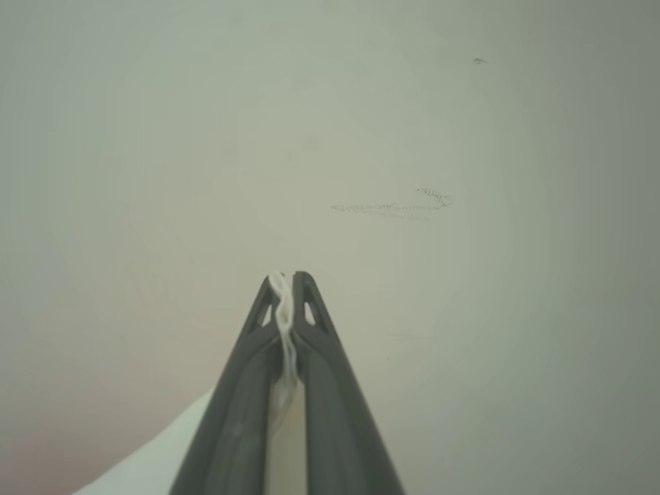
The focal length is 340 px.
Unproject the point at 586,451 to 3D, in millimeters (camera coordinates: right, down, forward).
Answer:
(250, 198, 325)

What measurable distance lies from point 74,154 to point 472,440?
1.564 feet

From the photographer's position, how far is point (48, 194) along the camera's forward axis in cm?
31.4

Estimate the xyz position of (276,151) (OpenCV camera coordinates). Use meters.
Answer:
(-0.050, -0.089, 0.316)

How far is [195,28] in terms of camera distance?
0.310 metres

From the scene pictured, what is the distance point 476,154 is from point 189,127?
0.857 feet

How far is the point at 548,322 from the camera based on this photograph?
1.048 feet

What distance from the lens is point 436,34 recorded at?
31.0cm

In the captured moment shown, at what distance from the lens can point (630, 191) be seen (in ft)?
1.011

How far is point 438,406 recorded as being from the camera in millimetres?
326

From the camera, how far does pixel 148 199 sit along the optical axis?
0.317 m

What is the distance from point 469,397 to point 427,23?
342mm

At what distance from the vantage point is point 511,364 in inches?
12.71

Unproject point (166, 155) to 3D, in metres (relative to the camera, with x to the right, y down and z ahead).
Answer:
(-0.155, -0.088, 0.315)

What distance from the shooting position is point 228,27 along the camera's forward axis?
1.017 feet

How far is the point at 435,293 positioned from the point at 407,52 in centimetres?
21.6

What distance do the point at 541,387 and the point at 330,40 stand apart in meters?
0.373

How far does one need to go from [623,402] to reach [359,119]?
0.364 metres
